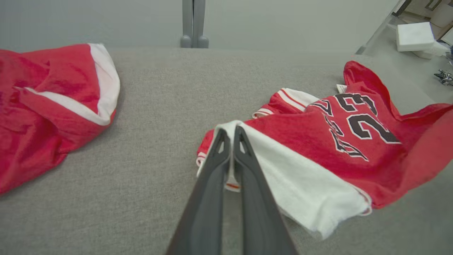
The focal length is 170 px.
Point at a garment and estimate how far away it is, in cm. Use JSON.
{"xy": [347, 153], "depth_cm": 19.7}
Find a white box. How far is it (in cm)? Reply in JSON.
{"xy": [414, 34], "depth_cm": 161.1}
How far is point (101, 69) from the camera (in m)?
0.226
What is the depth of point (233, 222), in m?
0.166
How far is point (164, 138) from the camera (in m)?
0.207
